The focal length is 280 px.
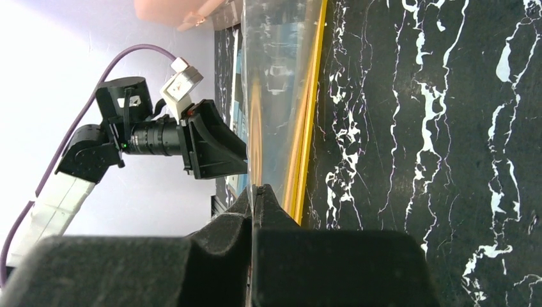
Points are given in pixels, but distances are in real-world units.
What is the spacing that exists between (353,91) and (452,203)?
16.3 centimetres

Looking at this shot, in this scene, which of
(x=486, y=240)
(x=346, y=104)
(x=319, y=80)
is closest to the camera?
(x=486, y=240)

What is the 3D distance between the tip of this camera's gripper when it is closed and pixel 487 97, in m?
0.19

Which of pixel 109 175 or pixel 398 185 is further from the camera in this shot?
pixel 109 175

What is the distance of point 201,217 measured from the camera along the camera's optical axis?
0.93m

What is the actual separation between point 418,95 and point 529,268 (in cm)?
15.6

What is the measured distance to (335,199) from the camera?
375mm

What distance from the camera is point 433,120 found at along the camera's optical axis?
24.8 cm

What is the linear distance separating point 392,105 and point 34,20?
819 millimetres

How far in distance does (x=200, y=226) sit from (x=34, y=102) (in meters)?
0.57

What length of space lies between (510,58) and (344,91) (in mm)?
171

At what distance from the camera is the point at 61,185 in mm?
395

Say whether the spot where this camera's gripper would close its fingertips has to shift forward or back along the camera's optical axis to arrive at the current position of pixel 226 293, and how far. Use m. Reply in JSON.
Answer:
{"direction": "back", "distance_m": 0.093}

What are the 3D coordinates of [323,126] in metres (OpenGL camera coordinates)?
(0.073, 0.041, -0.390)

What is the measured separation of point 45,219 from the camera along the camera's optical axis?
0.41m

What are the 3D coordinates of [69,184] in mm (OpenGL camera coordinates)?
(-293, -41, -397)

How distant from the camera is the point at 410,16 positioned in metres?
0.26

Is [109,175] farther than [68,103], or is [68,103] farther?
[109,175]

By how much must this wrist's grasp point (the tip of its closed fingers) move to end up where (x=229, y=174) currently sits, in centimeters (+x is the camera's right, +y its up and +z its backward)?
(-5.8, -1.0, -28.5)

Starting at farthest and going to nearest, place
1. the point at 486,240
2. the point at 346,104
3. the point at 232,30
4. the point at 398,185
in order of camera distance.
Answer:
the point at 232,30 → the point at 346,104 → the point at 398,185 → the point at 486,240

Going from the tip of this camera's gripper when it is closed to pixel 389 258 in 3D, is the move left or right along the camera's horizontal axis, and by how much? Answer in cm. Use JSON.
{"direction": "right", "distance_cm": 2.1}

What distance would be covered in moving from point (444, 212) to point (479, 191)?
3.6 cm

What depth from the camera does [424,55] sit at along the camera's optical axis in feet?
0.82

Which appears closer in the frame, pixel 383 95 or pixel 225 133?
pixel 383 95

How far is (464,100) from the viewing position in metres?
0.22

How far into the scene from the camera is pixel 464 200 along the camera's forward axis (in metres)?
0.23

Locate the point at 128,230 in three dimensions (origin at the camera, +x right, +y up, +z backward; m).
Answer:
(-0.432, -0.225, -0.834)
